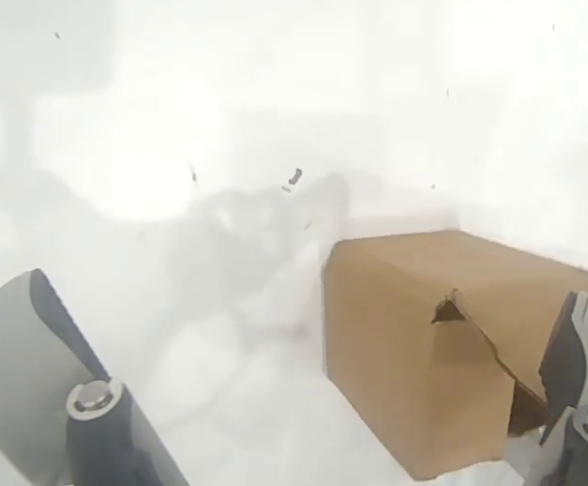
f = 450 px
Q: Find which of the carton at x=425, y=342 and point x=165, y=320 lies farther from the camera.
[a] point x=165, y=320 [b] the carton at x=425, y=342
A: [a]
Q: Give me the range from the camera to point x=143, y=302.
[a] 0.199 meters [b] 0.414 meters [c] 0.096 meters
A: [a]
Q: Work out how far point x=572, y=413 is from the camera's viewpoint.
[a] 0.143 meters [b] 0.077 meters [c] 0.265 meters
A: [b]
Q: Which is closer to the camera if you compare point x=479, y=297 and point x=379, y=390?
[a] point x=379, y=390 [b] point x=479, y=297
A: [b]
